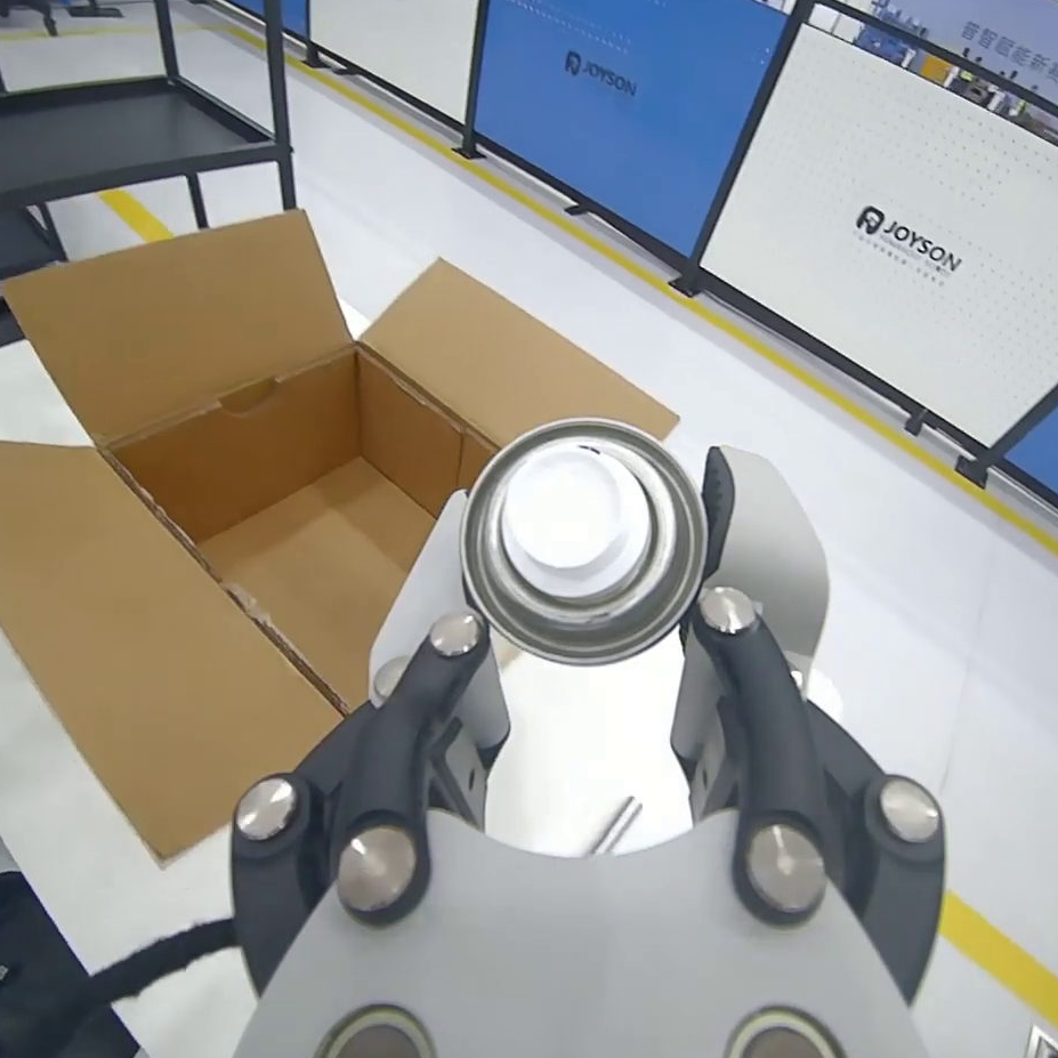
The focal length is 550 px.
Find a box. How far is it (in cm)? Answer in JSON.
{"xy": [195, 582], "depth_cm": 34.2}
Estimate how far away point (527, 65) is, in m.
2.54
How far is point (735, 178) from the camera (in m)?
2.28
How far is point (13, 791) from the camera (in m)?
0.37
